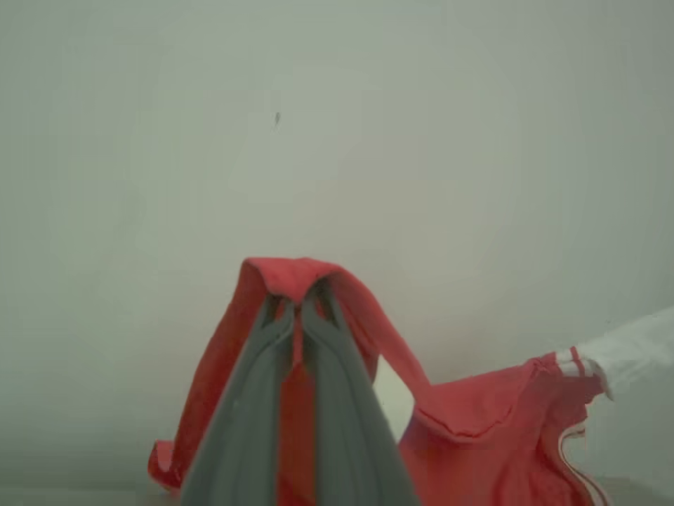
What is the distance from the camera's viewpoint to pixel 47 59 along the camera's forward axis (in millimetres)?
203

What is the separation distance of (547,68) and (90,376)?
0.540m

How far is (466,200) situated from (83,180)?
1.156 ft

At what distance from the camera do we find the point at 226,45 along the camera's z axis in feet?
0.810

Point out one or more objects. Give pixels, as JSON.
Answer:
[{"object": "soft red-and-white cloth garment", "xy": [475, 428]}]

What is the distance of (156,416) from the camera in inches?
11.27

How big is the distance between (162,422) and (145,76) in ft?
0.959

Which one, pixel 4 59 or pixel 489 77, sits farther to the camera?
pixel 489 77

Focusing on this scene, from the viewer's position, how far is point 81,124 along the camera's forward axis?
219 mm

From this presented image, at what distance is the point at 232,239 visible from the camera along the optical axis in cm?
28.0

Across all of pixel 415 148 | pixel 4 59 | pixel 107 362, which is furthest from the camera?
pixel 415 148

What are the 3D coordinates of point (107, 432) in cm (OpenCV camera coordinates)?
(-20.5, 16.1, 27.1)

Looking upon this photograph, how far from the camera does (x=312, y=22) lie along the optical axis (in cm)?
26.8

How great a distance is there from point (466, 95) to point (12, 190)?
0.384 meters

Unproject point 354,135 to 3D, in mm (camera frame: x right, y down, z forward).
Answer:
(15, -102, 303)

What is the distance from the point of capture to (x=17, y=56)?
0.641ft

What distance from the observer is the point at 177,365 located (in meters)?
0.284

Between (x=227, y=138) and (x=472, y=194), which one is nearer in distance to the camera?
(x=227, y=138)
